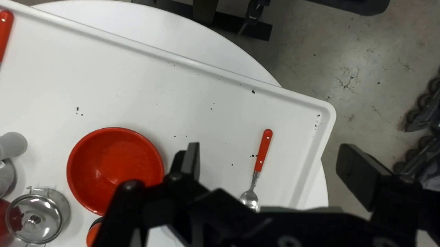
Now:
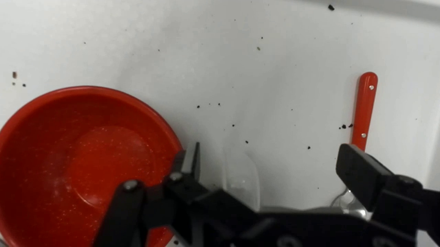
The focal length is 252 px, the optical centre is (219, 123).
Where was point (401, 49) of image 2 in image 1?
[289, 118]
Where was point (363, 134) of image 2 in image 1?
[260, 161]
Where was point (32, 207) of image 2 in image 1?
[83, 179]
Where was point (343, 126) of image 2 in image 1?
[252, 155]
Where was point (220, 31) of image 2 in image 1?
[191, 98]
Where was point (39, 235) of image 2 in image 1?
[86, 194]
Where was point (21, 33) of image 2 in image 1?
[83, 87]
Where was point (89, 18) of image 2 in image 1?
[120, 83]
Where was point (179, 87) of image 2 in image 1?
[165, 125]
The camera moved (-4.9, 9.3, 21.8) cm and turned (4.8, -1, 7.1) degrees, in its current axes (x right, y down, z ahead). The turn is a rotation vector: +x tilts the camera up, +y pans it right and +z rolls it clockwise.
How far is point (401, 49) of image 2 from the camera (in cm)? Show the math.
Same point in image 1: (289, 118)
Lens distortion: small
With the camera's turn undone = (289, 118) rotated by (-4.8, 1, -7.1) degrees = (294, 130)
Disparity in x = 294 - 401 = -107 px
Pixels from centre = 294 - 219 = 75 px
Depth = (focal length × move right - pixels from centre × move ahead) / disparity = (252 × (-4.9) - 75 × 21.8) / (-107) = (-1234.8 - 1635) / (-107) = -2869.8 / (-107) = 26.8 cm
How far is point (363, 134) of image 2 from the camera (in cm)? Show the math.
Same point in image 1: (260, 161)
Lens distortion: small
With the camera's turn undone = (260, 161) rotated by (-4.8, 1, -7.1) degrees = (271, 177)
Disparity in x = 271 - 363 = -92 px
Pixels from centre = 271 - 219 = 52 px
Depth = (focal length × move right - pixels from centre × move ahead) / disparity = (252 × (-4.9) - 52 × 21.8) / (-92) = (-1234.8 - 1133.6) / (-92) = -2368.4 / (-92) = 25.7 cm
